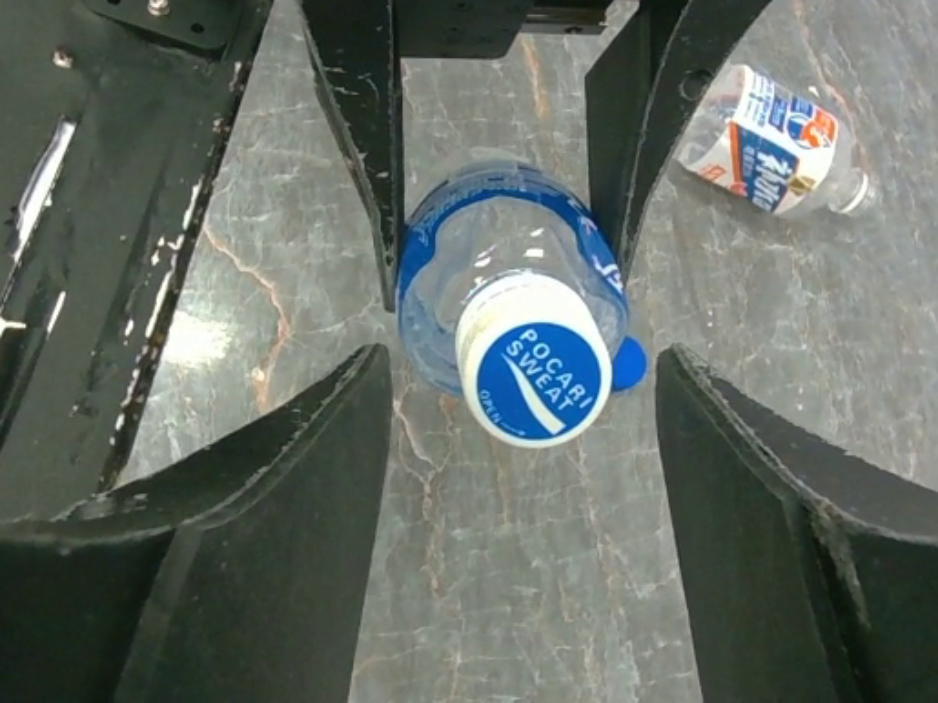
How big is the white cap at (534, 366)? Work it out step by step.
Real span ≈ 3.5 cm
Edge pixels: (516, 273), (551, 445)
Apparent span = sqrt((551 - 516)^2 + (445 - 273)^2) = 176 px
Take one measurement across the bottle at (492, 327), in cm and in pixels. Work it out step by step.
Real span ≈ 5.8 cm
Edge pixels: (436, 385), (594, 226)
Apparent span = sqrt((594 - 436)^2 + (385 - 226)^2) = 224 px
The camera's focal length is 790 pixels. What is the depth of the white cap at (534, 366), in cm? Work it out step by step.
Depth = focal length * real span / apparent span = 790 * 3.5 / 176 = 15.7 cm
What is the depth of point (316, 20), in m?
0.17
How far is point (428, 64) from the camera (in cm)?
45.9
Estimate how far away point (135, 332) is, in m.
0.35
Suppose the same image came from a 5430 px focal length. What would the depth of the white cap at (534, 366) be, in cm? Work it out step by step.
Depth = focal length * real span / apparent span = 5430 * 3.5 / 176 = 108.0 cm
